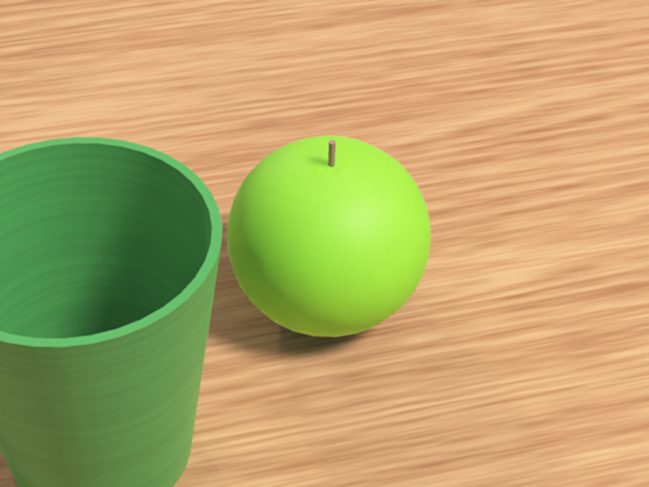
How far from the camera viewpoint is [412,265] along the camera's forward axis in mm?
468

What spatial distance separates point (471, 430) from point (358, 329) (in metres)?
0.053

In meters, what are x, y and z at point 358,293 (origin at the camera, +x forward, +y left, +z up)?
(0.459, -0.012, -0.017)

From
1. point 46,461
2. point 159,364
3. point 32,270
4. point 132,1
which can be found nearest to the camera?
point 159,364

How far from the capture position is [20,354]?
36.4 cm

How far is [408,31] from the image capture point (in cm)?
64.0

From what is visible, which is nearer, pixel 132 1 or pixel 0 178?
pixel 0 178

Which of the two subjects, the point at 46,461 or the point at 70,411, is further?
the point at 46,461

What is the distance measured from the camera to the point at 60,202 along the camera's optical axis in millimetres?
432

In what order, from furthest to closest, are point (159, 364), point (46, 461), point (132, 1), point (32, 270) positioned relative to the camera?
point (132, 1)
point (32, 270)
point (46, 461)
point (159, 364)

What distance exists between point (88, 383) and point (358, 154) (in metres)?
0.142

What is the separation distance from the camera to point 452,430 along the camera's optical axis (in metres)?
0.468

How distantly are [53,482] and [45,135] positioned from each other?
0.202 m

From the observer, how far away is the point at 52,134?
579 mm

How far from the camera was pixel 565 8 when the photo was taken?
657 millimetres

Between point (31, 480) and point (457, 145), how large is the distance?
244 mm

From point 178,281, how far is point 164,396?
0.049 metres

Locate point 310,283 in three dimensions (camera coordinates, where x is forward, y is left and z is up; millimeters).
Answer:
(456, 5, -14)

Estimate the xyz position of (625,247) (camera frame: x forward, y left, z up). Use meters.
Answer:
(0.537, -0.120, -0.002)

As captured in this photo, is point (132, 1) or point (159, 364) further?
point (132, 1)

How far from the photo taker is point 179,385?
0.404m

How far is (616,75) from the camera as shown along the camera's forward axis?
24.37 inches

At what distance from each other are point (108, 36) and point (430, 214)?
0.613 ft
